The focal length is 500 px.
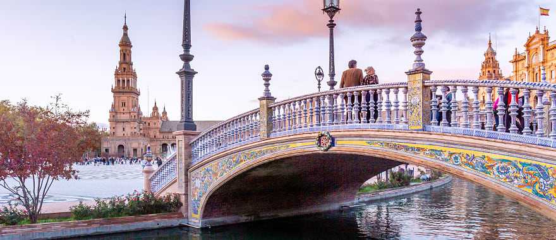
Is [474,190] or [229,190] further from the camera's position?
[474,190]

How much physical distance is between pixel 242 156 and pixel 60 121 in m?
6.21

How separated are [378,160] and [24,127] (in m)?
10.3

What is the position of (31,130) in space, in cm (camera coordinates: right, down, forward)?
(-714, 30, 1440)

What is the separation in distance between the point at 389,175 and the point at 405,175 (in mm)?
825

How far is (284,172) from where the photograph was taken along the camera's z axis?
14.4m

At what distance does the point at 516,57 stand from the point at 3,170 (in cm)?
7273

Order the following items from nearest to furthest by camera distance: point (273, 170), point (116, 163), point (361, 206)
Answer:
point (273, 170)
point (361, 206)
point (116, 163)

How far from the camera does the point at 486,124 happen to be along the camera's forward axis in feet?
25.0

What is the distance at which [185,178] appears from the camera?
15383mm

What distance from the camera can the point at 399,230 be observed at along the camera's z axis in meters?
14.6

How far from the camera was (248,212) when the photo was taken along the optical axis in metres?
16.5

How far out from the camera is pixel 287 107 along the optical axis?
12.1 metres

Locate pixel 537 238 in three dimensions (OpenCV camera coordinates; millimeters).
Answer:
(6655, 3033, 12734)

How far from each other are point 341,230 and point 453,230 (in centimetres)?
320

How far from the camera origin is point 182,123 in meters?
15.3

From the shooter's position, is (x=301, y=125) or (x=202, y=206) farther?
(x=202, y=206)

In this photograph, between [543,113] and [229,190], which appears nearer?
[543,113]

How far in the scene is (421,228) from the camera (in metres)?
14.6

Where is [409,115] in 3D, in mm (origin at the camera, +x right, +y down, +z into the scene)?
(2353, -85, 8930)

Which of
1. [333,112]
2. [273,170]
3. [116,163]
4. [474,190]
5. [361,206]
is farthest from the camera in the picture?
[116,163]

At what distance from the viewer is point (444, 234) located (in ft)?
44.5

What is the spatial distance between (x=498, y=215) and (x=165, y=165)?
11269mm
